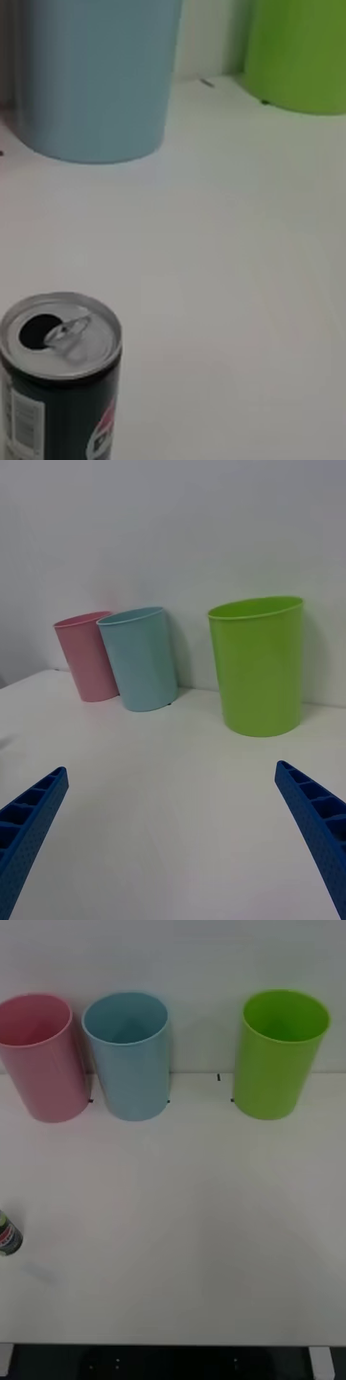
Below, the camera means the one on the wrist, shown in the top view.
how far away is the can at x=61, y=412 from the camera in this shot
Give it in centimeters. 26.3 cm
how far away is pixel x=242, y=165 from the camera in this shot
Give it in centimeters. 64.3 cm
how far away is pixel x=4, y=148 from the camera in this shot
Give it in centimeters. 62.6 cm
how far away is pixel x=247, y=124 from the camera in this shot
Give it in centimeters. 72.9 cm
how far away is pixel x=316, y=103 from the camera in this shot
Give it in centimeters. 76.6 cm
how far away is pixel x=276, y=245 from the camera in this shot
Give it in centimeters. 52.6 cm
